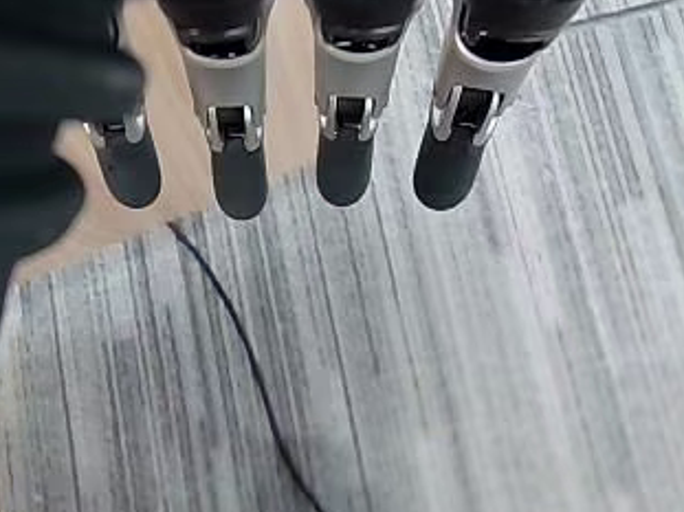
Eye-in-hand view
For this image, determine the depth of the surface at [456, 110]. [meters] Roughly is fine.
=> 0.16
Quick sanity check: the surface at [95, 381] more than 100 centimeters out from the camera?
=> Nope.
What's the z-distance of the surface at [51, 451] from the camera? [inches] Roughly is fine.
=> 23
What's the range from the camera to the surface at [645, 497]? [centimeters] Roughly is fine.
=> 59
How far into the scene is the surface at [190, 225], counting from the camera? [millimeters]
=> 665
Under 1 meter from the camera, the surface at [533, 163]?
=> Yep.
